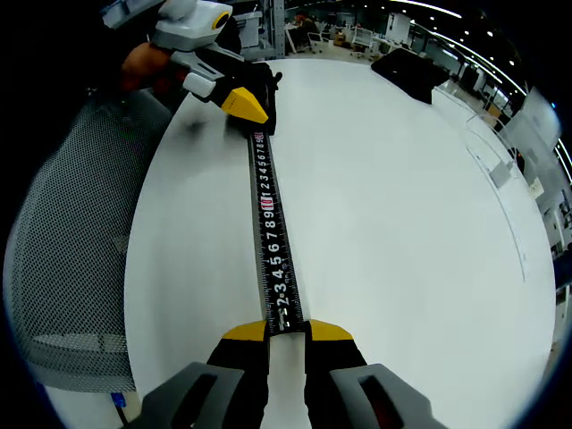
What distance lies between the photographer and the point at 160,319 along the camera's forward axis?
0.406 feet

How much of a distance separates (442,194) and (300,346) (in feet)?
0.72

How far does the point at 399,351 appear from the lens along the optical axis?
0.11 m

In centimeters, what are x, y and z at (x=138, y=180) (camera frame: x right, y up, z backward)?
(-22.9, 7.1, -21.6)

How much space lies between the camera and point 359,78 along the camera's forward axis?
32.7 cm

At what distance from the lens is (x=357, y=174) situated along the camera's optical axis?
0.18m

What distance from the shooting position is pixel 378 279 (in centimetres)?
13.5

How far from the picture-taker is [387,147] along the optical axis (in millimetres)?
197

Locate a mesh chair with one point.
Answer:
(72, 269)

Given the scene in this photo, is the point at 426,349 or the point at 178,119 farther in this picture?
the point at 178,119

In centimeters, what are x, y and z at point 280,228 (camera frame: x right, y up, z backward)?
(-0.6, -0.1, -14.9)

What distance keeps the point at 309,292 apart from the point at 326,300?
14 mm

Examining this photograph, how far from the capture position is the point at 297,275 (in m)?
0.14

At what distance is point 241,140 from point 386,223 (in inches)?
7.45

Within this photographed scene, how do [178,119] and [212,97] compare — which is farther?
[178,119]

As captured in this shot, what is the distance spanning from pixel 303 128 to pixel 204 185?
14.1 cm

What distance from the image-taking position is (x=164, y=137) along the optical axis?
0.785 feet
